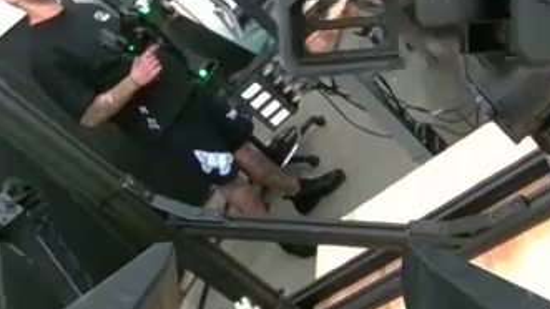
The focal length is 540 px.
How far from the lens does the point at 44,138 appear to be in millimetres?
509

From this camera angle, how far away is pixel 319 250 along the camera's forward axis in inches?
28.73

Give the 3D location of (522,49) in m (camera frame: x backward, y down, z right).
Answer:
(-0.127, -0.024, 0.057)

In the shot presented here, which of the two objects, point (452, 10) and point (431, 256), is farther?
point (452, 10)

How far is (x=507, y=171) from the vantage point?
55.0 centimetres

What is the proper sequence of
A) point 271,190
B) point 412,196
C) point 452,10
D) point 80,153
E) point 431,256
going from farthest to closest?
point 271,190, point 412,196, point 80,153, point 452,10, point 431,256

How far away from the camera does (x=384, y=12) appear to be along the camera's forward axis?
145mm

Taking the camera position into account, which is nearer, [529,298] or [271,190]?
[529,298]

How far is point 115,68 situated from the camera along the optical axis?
2.157m

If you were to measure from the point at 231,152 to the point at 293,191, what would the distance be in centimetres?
36.5

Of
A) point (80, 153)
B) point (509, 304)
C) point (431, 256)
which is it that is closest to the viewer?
point (509, 304)

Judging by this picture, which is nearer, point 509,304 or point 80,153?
point 509,304

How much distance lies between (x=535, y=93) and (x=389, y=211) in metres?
0.287

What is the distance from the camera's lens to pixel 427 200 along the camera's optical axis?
638 mm

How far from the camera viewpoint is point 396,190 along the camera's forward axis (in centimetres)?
69.8

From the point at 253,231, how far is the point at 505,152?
28.3 cm

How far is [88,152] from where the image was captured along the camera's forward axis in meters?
0.533

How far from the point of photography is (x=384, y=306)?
0.585 m

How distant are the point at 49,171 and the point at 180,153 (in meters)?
1.715

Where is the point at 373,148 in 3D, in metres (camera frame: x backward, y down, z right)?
(-2.479, -0.024, 0.441)

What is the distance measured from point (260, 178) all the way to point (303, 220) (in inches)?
75.82

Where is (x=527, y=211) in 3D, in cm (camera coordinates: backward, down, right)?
(-49.7, 5.2, 22.9)

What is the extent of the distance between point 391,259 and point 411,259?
0.526m
